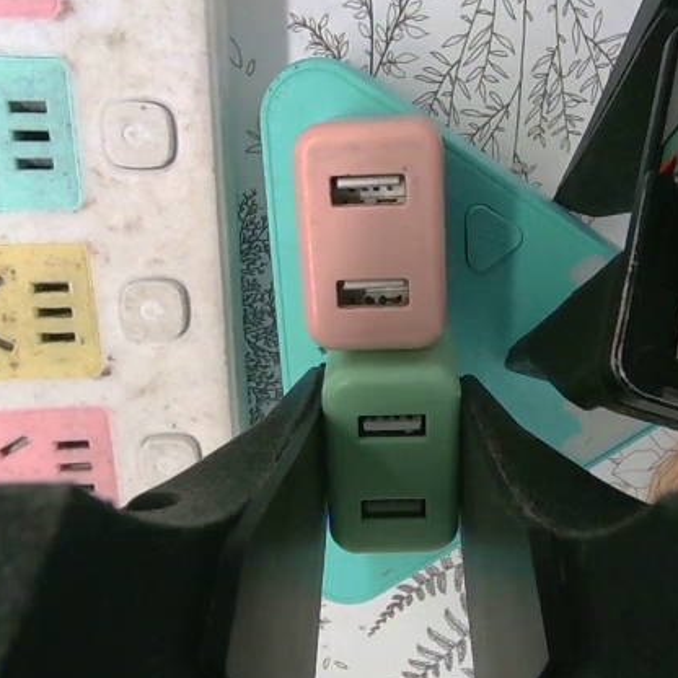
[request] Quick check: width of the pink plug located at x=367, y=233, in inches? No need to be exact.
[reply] 1
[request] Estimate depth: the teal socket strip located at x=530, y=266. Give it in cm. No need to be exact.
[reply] 16
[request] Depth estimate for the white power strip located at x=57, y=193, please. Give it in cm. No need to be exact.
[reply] 15
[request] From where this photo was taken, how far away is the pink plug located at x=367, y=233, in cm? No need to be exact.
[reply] 11
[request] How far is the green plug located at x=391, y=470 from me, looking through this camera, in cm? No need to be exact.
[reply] 12
